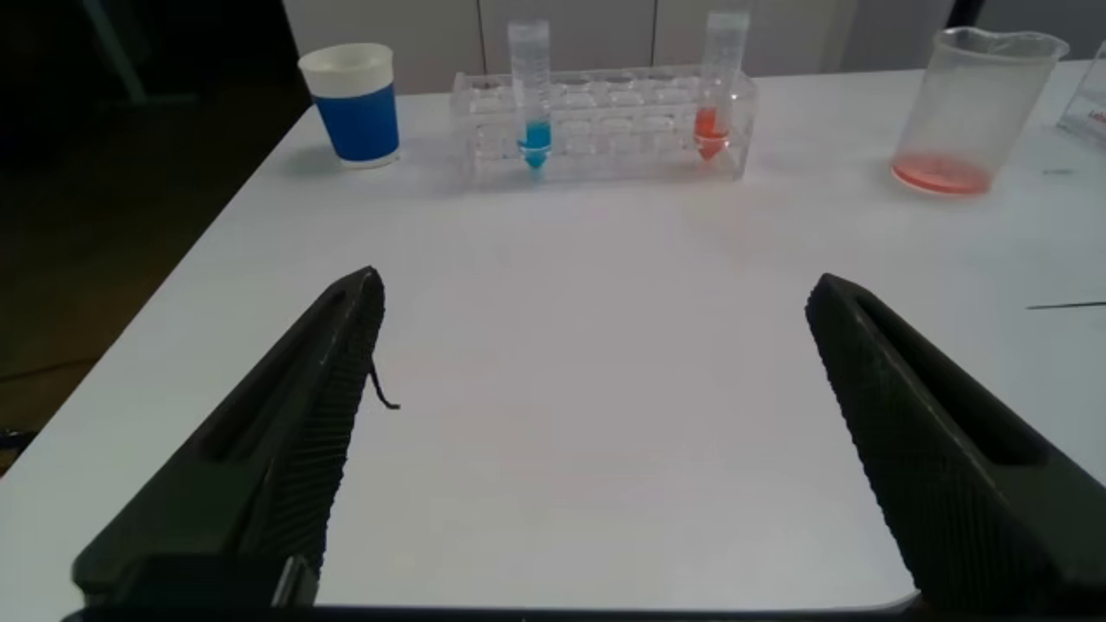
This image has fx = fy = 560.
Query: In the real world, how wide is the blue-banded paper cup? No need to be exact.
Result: 6cm
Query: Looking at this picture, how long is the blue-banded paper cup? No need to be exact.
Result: 10cm
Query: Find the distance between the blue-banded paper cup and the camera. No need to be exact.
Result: 44cm
